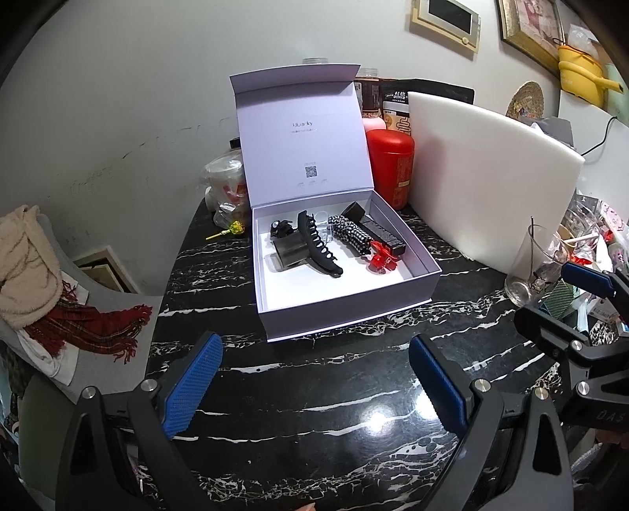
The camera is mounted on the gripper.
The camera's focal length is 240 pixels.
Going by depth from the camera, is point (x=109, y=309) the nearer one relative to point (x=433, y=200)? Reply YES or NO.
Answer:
NO
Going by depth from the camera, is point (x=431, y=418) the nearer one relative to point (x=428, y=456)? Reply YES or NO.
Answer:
NO
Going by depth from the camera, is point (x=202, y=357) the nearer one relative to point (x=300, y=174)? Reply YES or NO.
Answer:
YES
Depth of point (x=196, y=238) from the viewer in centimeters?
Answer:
approximately 45.0 centimetres
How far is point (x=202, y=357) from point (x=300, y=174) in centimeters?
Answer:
approximately 36.3 centimetres
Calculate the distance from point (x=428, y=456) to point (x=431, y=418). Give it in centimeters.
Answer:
approximately 4.5 centimetres
